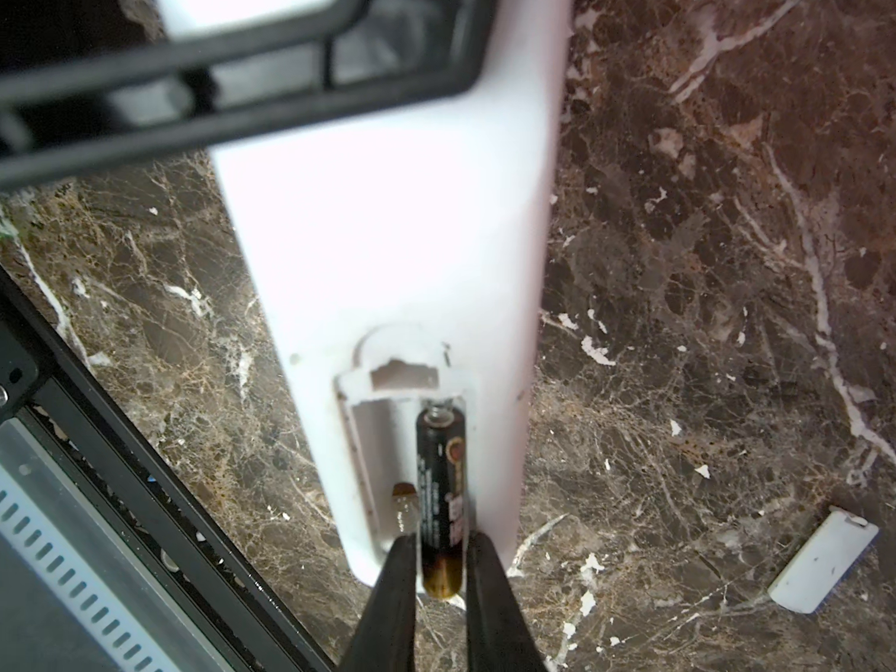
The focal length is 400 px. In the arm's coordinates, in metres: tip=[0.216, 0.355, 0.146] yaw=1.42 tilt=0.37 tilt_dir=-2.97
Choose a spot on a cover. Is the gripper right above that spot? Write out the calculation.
Cover: at (822, 557)
Where the gripper would land: (433, 558)
Gap right in the image ≈ 0.193 m
Gap up in the image ≈ -0.078 m
Image right, in the arm's axes = (cos(yaw), sin(yaw)) = (cos(1.42), sin(1.42)) = (0.150, 0.989)
Image up, in the arm's axes = (-sin(yaw), cos(yaw)) = (-0.989, 0.150)
Move = gap right × image right + gap up × image up = 0.193 × (0.150, 0.989) + (-0.078) × (-0.989, 0.150) = (0.106, 0.179) m
Goal = tip + move = (0.216, 0.355) + (0.106, 0.179) = (0.322, 0.534) m
Length of the move = √(0.106² + 0.179²) = 0.208 m
Lined up (within 0.02 m)? 0.208 ≥ 0.02, so no
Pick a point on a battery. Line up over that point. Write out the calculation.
Battery: at (441, 478)
Where the gripper would land: (433, 558)
Gap right in the image ≈ 0.003 m
Gap up in the image ≈ 0.025 m
Image right, in the arm's axes = (cos(yaw), sin(yaw)) = (cos(1.42), sin(1.42)) = (0.150, 0.989)
Image up, in the arm's axes = (-sin(yaw), cos(yaw)) = (-0.989, 0.150)
Move = gap right × image right + gap up × image up = 0.003 × (0.150, 0.989) + 0.025 × (-0.989, 0.150) = (-0.024, 0.007) m
Goal = tip + move = (0.216, 0.355) + (-0.024, 0.007) = (0.192, 0.362) m
Length of the move = √((-0.024)² + 0.007²) = 0.025 m
Already lined up (within 0.02 m)? 0.025 ≥ 0.02, so no
